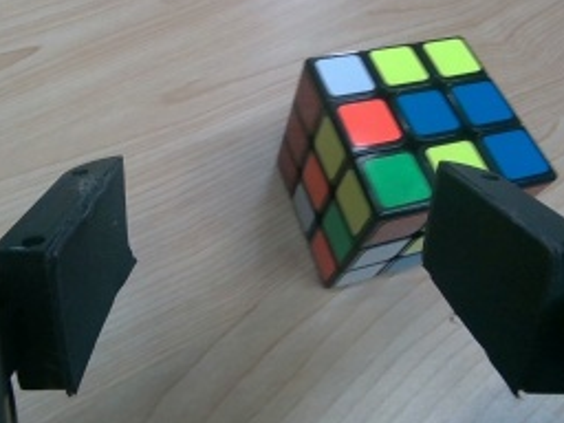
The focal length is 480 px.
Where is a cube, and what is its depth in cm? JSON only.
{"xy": [399, 148], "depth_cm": 13.1}
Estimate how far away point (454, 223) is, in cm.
9.0
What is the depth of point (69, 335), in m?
0.073
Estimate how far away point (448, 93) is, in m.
0.142
